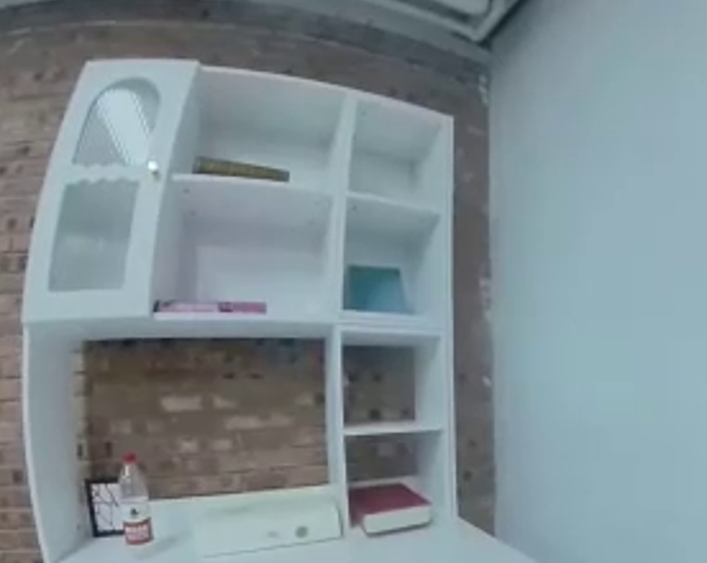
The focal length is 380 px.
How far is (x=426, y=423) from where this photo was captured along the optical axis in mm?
984

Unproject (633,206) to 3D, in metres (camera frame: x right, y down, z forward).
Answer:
(0.652, -0.235, 0.818)

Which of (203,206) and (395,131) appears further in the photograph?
(395,131)

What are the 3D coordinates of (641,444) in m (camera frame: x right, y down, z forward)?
(0.636, 0.339, 0.650)

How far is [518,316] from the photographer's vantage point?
4.024 feet

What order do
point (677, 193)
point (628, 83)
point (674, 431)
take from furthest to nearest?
1. point (628, 83)
2. point (677, 193)
3. point (674, 431)

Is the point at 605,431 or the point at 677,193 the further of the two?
the point at 605,431

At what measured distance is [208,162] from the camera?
100.3 centimetres

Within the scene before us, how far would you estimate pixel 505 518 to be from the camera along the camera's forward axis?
111.5 cm

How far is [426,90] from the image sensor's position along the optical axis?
161.8 centimetres

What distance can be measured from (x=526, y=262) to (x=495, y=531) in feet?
3.30

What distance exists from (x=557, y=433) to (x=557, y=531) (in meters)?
0.31

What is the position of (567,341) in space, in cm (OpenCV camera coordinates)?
(58.7, 14.3, 97.2)

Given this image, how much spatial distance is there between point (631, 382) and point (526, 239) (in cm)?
64.9

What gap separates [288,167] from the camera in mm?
1309

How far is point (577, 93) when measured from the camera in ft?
3.61

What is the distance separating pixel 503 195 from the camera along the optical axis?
4.721 ft

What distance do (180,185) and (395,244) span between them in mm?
630

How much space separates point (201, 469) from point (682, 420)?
1.26m

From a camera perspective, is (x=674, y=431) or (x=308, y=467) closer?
(x=674, y=431)

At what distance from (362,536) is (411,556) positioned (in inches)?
6.91

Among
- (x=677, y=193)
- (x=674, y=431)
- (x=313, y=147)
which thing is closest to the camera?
(x=674, y=431)

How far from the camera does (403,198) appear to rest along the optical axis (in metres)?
1.37
